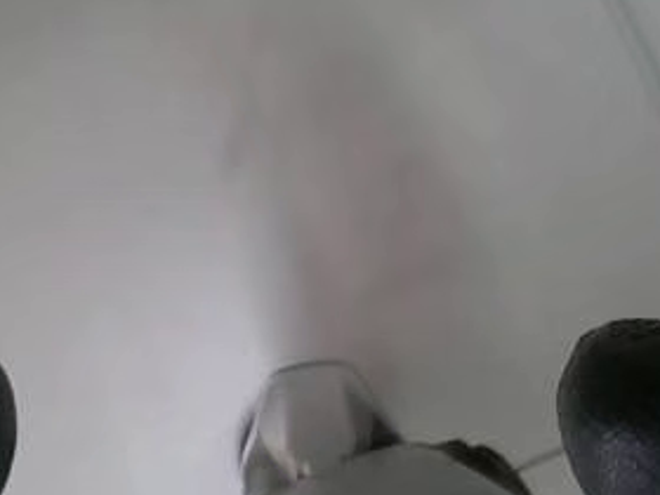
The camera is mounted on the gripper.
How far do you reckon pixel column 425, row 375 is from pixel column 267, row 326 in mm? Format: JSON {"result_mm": 108}
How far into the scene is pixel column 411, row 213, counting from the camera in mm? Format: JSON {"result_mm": 640}
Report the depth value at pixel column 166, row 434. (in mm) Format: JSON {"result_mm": 626}
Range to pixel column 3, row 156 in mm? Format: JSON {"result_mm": 621}
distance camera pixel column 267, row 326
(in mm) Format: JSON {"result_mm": 632}
